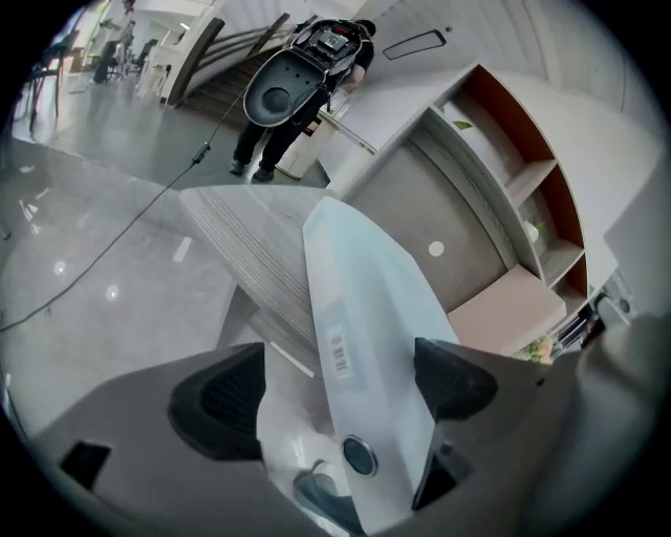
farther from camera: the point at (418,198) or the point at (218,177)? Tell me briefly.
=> That's the point at (218,177).
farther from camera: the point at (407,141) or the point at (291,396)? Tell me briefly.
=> That's the point at (291,396).
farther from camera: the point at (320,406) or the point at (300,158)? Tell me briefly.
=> That's the point at (300,158).
